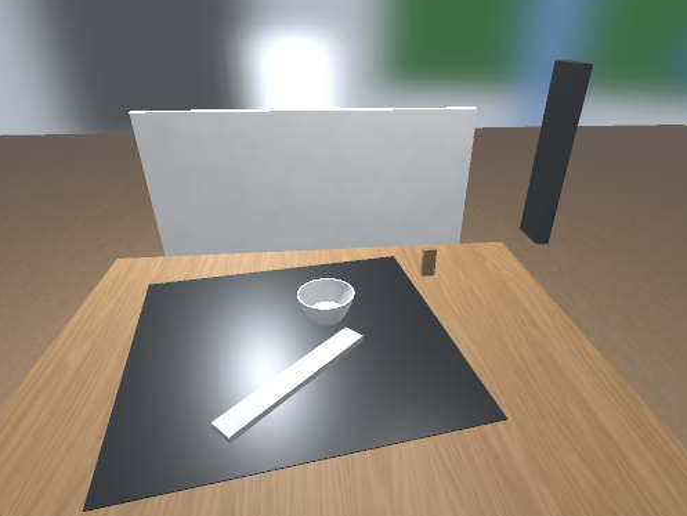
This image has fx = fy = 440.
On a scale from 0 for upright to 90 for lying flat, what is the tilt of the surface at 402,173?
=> About 0°.
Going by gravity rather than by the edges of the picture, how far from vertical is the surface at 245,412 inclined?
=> About 89°.
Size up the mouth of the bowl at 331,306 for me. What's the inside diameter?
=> About 82 millimeters.
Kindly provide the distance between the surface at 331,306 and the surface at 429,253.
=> About 206 millimeters.
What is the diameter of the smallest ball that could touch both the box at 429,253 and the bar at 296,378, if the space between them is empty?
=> About 215 millimeters.
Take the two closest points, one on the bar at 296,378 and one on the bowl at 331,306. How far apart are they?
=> About 19 millimeters.
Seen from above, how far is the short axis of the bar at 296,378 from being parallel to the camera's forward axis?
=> About 49°.
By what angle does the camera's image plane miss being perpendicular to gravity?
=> About 62°.
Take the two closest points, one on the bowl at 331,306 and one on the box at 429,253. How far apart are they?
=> About 165 millimeters.
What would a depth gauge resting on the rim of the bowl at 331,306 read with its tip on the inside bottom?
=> About 34 millimeters.
